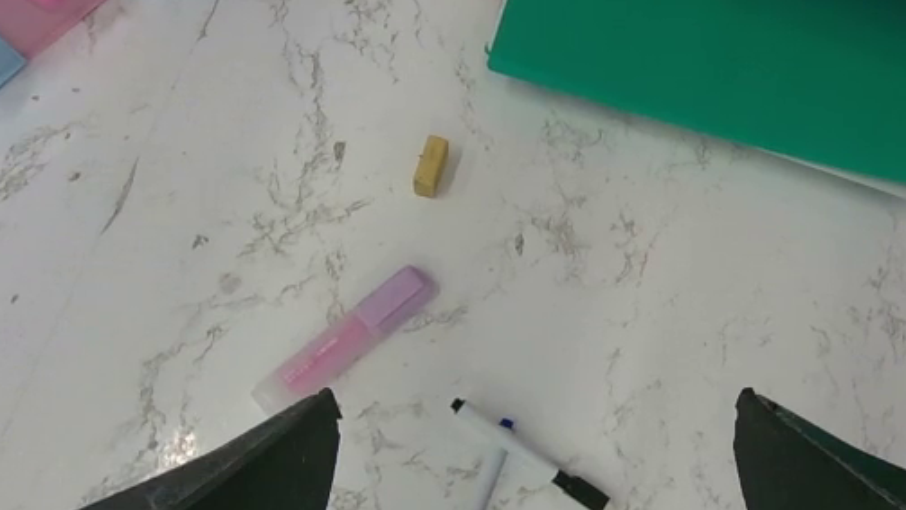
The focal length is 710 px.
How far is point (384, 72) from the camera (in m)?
0.464
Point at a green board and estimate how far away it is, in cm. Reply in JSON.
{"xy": [723, 9], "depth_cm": 46.7}
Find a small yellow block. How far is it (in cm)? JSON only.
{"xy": [427, 175], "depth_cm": 43.0}
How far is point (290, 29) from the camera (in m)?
0.463
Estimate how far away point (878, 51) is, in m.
0.471
